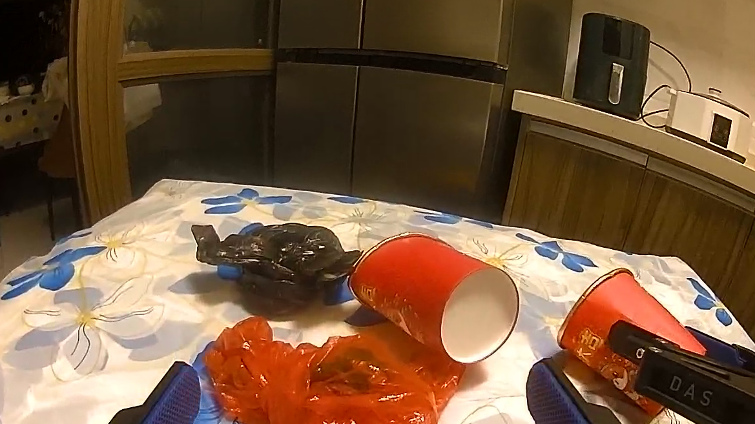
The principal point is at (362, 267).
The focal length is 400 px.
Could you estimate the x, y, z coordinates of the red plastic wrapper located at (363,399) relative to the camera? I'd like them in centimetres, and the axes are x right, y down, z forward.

(0.0, 5.0, 13.6)

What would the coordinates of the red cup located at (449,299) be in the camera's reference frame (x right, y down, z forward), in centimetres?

(4.2, 2.0, 18.7)

